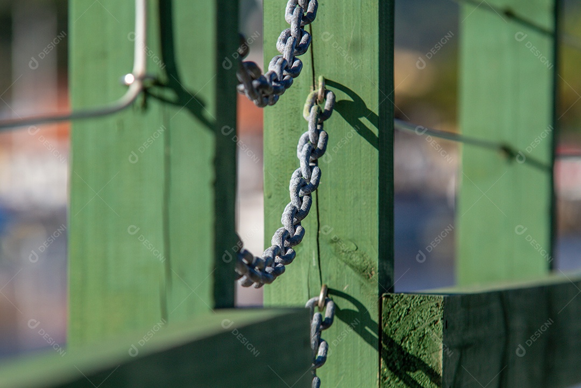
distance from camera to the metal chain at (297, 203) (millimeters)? 889 millimeters.
